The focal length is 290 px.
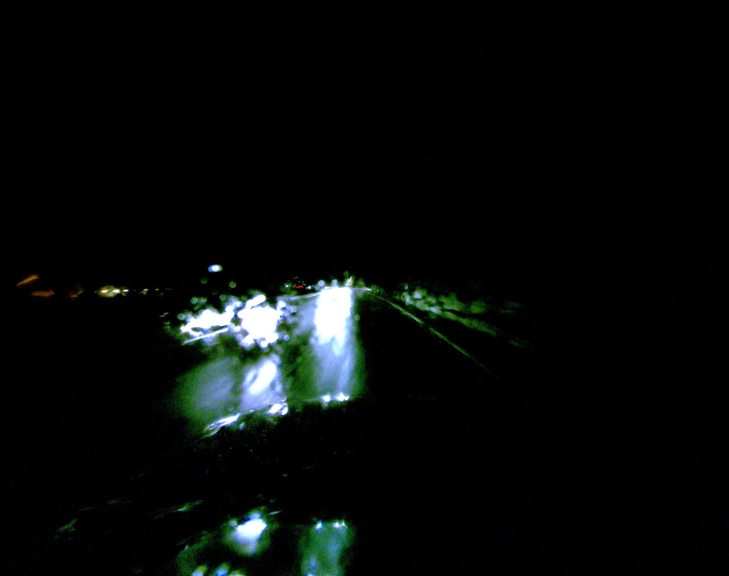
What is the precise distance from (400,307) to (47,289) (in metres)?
37.5

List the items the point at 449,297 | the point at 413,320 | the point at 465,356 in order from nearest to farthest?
the point at 465,356, the point at 449,297, the point at 413,320

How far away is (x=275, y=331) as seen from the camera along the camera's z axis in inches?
318

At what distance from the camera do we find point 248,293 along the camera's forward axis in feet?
26.2

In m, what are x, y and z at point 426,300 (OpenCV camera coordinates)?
(3.40, 0.69, 15.57)

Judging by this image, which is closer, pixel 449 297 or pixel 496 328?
pixel 496 328

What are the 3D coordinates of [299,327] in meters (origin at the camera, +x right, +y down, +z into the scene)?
(-2.26, 1.37, 10.12)

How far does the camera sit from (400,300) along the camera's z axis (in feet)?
79.5

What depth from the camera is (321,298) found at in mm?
28766

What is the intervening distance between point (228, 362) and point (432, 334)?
5815 millimetres

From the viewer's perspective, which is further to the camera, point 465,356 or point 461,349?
point 461,349

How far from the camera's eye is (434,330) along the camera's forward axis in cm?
929

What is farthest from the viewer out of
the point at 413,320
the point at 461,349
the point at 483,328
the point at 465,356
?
the point at 413,320

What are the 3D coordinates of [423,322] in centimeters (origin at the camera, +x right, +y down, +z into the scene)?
(234, 132, 1118)

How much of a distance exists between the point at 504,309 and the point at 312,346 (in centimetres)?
476

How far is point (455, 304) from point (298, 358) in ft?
21.1

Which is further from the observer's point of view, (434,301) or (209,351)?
(434,301)

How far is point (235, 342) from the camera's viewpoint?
7808 mm

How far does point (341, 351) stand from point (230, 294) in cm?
351

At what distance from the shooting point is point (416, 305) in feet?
60.0

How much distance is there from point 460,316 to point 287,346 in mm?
5763

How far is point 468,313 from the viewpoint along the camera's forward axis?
29.9ft

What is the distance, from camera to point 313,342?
7.78 m
